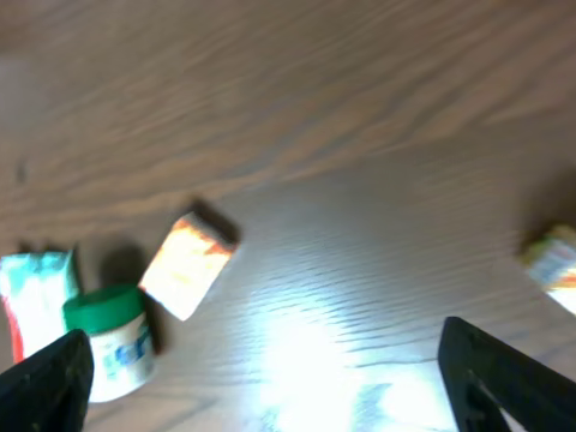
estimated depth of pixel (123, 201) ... 35.1 centimeters
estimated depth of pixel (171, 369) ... 37.0 centimeters
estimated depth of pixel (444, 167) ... 28.7 centimeters
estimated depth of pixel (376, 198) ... 30.1 centimeters
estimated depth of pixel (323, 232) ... 31.5 centimeters
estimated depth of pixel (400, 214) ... 29.9 centimeters
